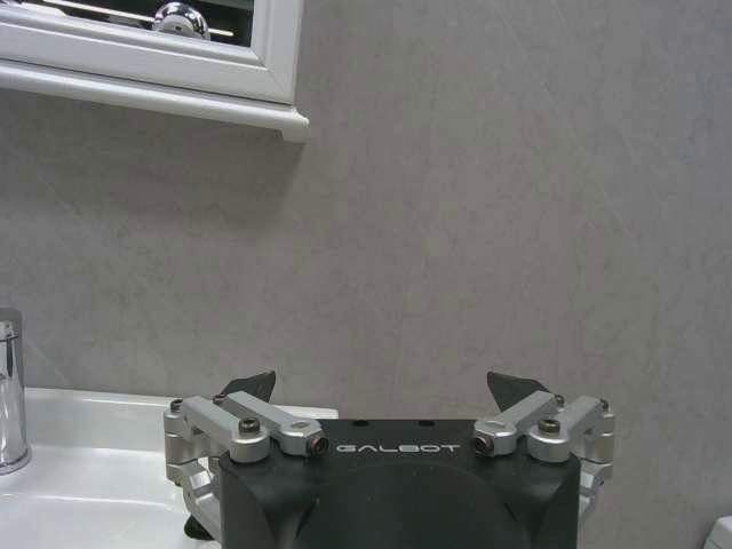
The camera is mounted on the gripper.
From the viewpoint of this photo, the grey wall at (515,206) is 65 cm away.
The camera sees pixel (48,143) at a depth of 55 cm.
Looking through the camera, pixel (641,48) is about 64 cm away.
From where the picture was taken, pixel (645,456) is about 77 cm away.
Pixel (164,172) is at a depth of 58 cm.
